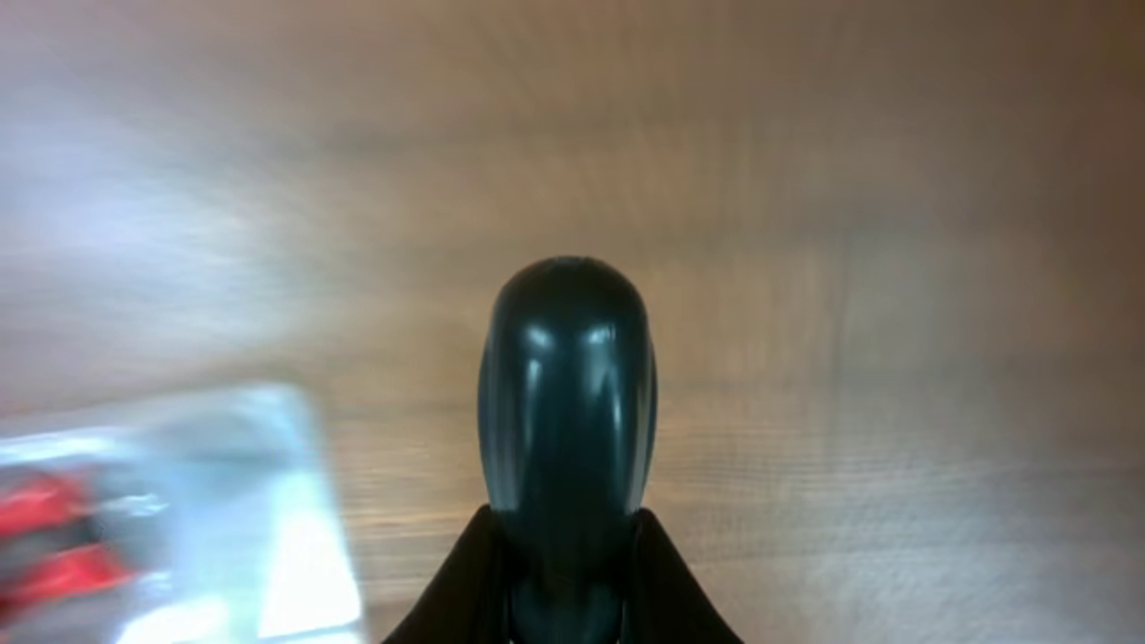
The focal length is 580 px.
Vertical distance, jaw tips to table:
8.4 centimeters
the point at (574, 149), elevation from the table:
0.0 centimeters
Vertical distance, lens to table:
16.6 centimeters
